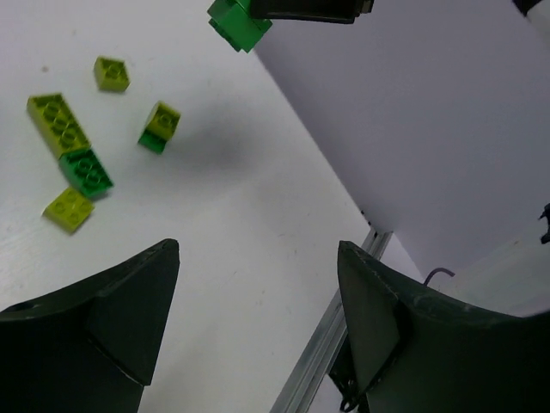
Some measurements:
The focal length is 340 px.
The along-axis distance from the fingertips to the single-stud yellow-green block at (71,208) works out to 125 millimeters.
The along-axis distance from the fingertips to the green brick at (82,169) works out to 166 millimeters.
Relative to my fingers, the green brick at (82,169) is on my left.
